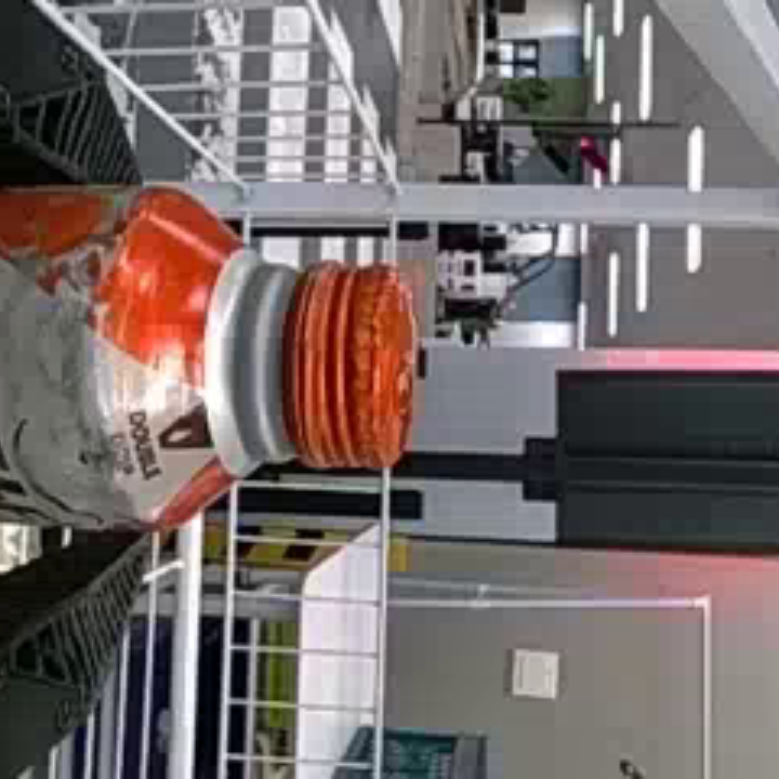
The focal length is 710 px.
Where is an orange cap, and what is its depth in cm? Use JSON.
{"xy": [355, 368], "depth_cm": 11.7}
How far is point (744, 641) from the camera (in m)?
1.847
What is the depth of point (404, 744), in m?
1.296
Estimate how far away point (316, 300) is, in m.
0.120
